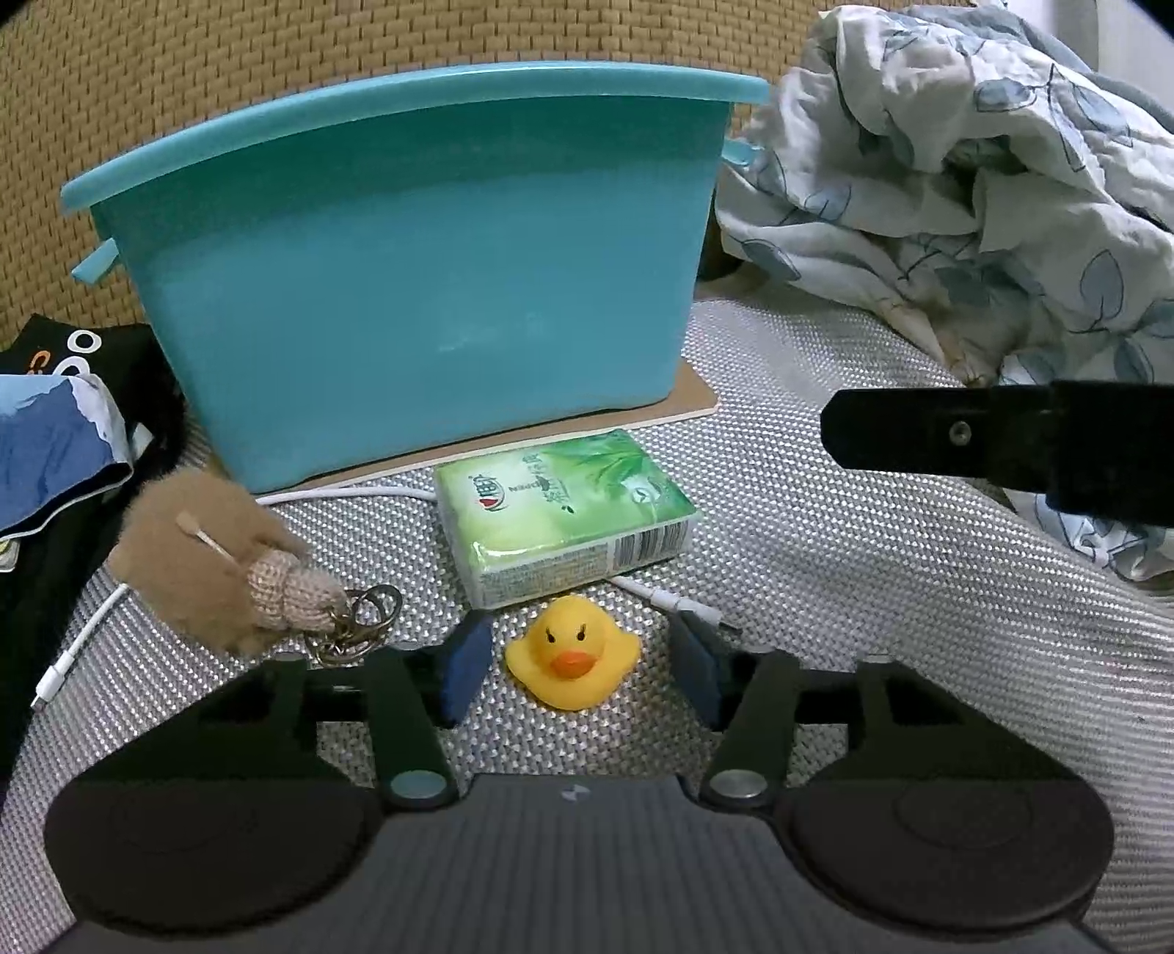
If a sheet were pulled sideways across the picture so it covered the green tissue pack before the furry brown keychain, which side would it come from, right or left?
right
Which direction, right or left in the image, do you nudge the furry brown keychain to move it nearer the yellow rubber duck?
right
